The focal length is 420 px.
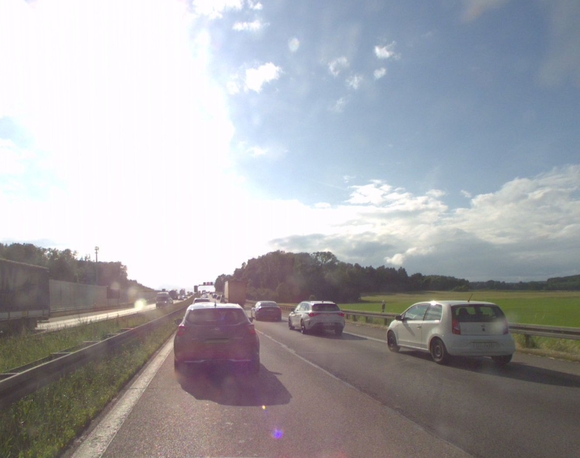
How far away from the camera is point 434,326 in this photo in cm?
1060

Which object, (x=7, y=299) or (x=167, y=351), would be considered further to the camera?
(x=7, y=299)

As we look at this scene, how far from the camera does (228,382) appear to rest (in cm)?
740

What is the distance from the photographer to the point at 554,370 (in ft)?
31.3

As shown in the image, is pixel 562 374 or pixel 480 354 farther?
pixel 480 354

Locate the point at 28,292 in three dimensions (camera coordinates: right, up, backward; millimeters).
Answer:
(-15230, -3477, -22204)

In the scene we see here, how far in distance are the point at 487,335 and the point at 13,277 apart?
21872 millimetres

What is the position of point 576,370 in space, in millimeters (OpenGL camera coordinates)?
(5764, -2941, -9659)

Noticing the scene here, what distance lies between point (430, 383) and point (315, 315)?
34.0 ft

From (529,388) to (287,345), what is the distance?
7.39m

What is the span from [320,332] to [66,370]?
14.6 metres

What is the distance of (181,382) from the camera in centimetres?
728

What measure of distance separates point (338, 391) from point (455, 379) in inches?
108

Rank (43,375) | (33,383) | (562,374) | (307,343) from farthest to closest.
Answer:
1. (307,343)
2. (562,374)
3. (43,375)
4. (33,383)

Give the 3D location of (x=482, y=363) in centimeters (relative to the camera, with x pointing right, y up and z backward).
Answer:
(429, -307, -1031)

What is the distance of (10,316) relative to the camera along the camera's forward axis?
64.4ft

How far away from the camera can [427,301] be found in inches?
447

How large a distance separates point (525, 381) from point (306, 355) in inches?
191

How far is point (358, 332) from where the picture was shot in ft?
63.7

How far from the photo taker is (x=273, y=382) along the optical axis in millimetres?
7548

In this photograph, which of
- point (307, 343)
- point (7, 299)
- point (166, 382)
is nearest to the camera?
point (166, 382)

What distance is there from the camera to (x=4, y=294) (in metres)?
19.2

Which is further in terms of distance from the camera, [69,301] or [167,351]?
[69,301]
